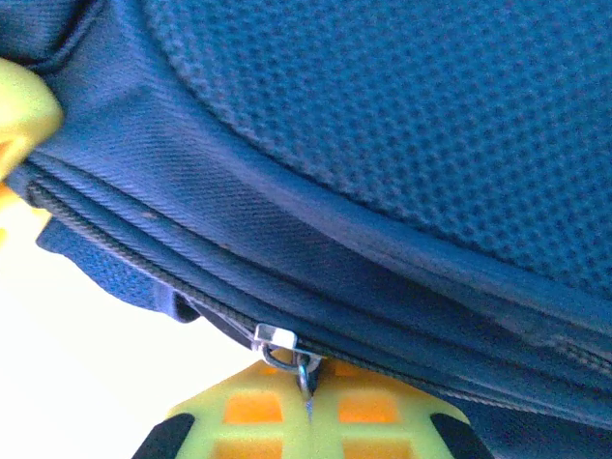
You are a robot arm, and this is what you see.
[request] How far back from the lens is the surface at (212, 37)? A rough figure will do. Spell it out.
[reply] Six centimetres
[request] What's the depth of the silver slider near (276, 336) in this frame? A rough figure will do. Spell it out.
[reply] Seven centimetres
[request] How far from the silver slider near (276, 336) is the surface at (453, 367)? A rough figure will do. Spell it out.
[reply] Three centimetres
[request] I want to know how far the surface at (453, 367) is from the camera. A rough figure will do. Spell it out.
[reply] Seven centimetres
